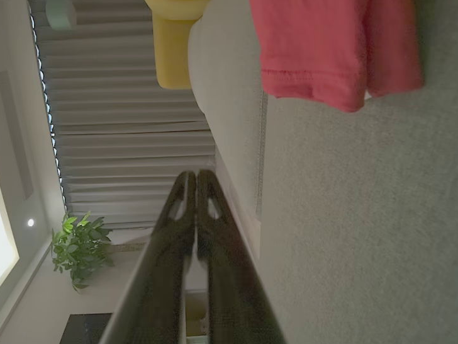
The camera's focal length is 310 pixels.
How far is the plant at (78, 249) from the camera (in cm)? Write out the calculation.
Physical span ≈ 73.2 cm
Edges: (54, 269), (106, 228)
Apparent span = √((106 − 54)² + (269 − 228)²) = 66 px
Distance from the camera = focal length × physical span ÷ apparent span = 310 × 73.2 ÷ 66 = 343.8 cm
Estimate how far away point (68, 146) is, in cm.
386.1
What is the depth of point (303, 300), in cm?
27.0
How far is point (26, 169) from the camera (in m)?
3.722
